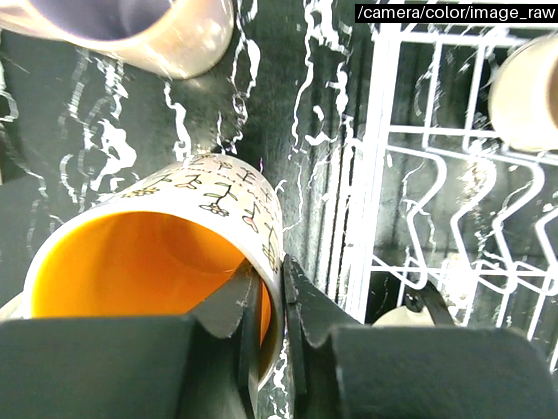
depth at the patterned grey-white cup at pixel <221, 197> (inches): 5
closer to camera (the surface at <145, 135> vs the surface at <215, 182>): surface at <215, 182>
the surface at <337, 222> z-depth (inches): 12
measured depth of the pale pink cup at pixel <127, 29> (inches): 10
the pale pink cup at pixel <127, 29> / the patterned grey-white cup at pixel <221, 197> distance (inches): 8
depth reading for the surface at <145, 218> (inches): 7
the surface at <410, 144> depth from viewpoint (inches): 11
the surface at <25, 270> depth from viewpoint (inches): 12
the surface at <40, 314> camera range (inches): 4
